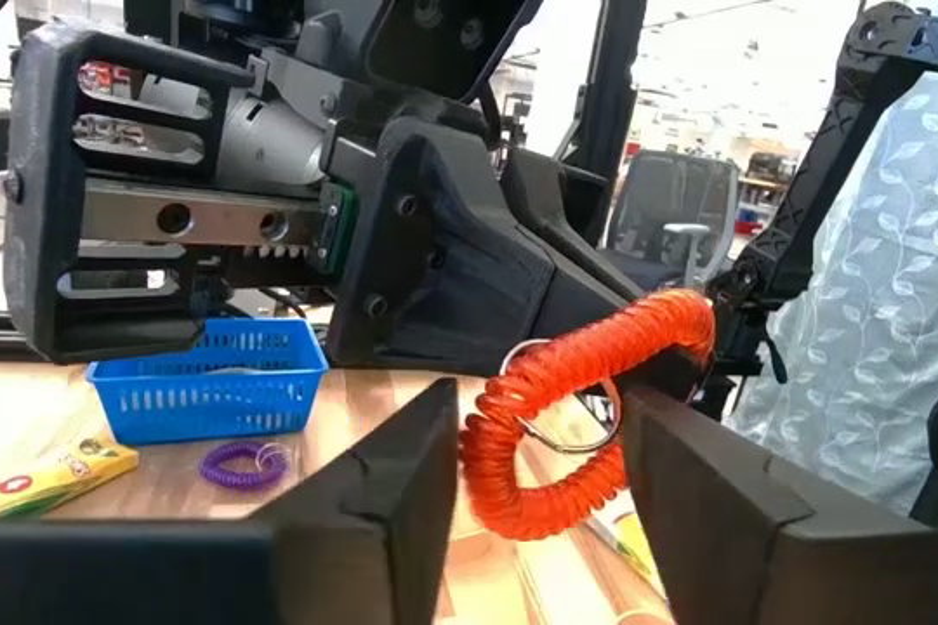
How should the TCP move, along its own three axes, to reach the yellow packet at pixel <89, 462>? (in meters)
left 0.255 metres, down 0.145 metres, forward 0.192 metres
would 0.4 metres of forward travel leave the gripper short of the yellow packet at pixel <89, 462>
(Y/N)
N
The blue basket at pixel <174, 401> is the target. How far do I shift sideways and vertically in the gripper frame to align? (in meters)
left 0.226 metres, down 0.130 metres
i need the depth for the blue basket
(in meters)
0.383 metres
